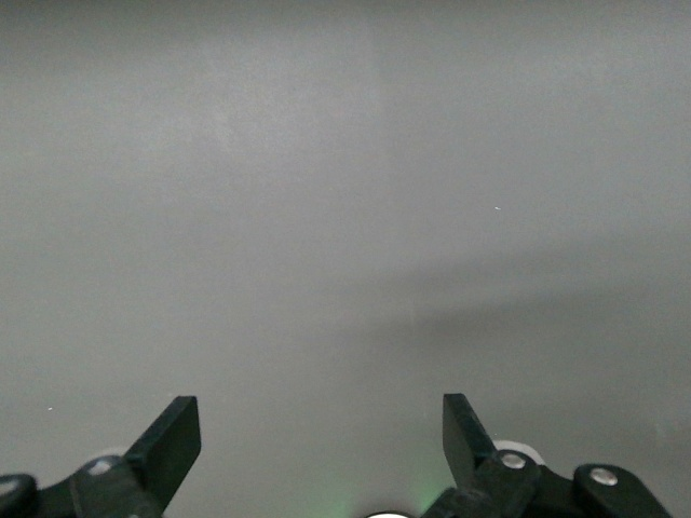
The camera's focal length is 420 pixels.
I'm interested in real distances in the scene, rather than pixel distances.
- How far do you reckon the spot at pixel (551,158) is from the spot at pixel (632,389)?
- ~37.4 cm.
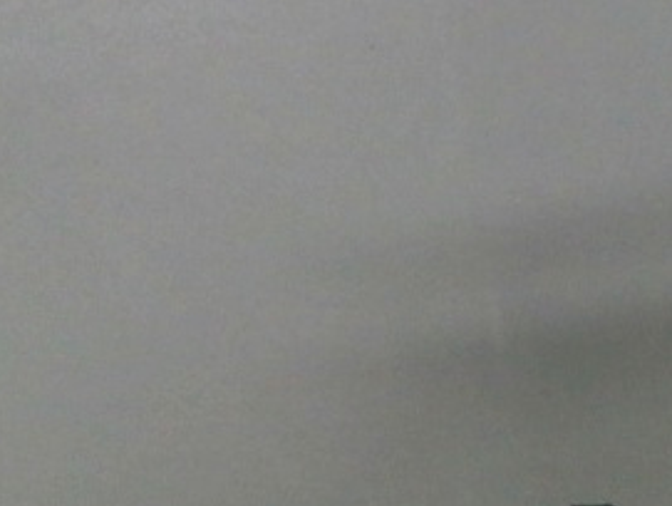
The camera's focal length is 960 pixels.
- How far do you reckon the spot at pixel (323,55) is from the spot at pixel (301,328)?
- ~17.0 cm.
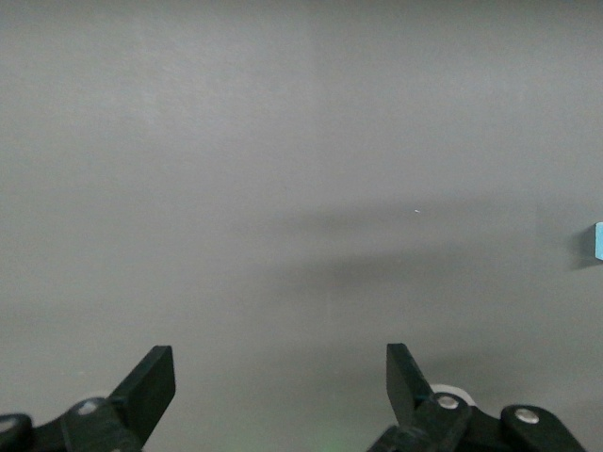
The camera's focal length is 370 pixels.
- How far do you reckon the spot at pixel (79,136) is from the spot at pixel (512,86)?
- ~58.1 cm.
